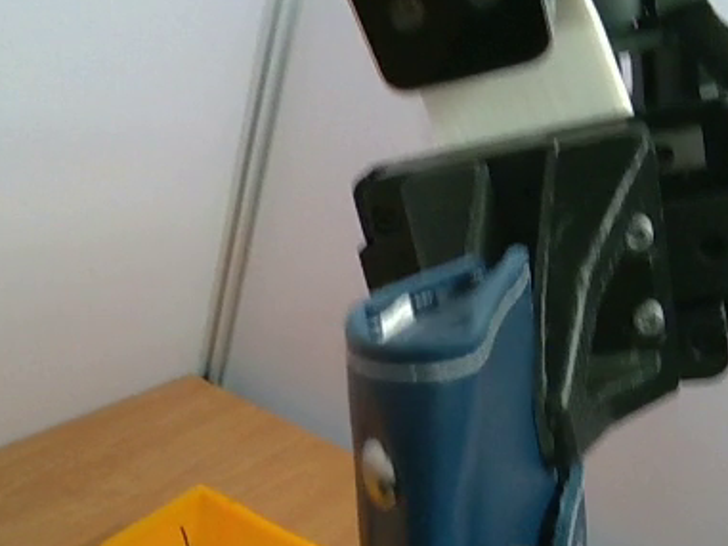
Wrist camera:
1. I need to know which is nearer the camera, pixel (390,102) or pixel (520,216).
pixel (520,216)
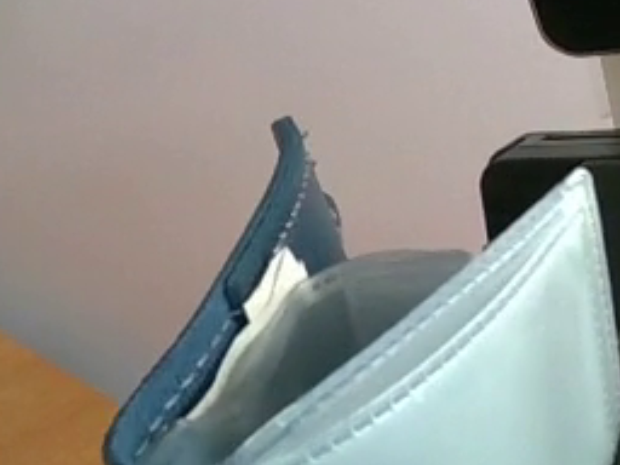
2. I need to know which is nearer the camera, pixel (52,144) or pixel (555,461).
pixel (555,461)
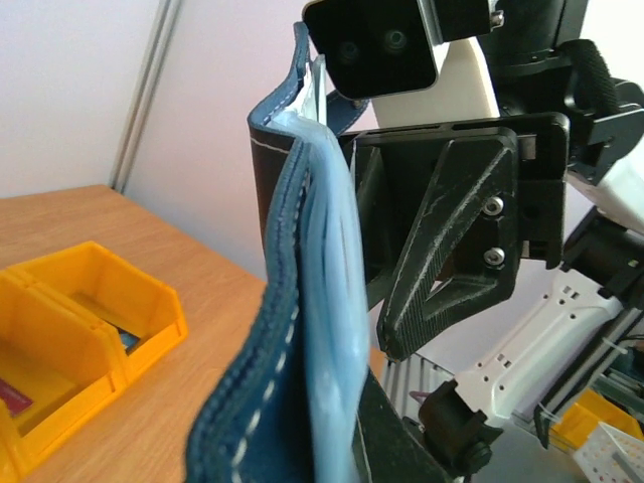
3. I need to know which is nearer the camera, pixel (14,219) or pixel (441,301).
pixel (441,301)
